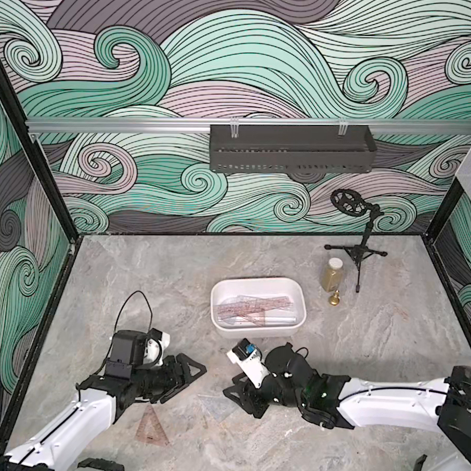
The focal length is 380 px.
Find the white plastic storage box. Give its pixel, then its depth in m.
(251, 307), 1.039 m
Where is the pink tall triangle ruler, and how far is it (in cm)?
(257, 318), 102.6 cm
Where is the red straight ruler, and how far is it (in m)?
(243, 305), 1.046 m
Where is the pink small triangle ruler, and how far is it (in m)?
(150, 431), 0.843 m
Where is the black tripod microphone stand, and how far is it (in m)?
(352, 203), 0.985 m
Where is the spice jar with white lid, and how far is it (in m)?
(332, 273), 1.032 m
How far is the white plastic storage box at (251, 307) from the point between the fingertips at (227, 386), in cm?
26.7
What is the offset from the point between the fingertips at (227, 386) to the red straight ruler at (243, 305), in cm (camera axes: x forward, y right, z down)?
22.1, 3.7, -15.2
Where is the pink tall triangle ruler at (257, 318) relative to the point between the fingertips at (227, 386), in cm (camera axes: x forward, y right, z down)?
20.1, 7.5, -11.9
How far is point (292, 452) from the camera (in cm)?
81.7
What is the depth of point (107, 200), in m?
1.177
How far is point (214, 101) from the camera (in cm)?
95.8
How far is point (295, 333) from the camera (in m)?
0.984
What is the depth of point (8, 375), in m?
0.936
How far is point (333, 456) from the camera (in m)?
0.809
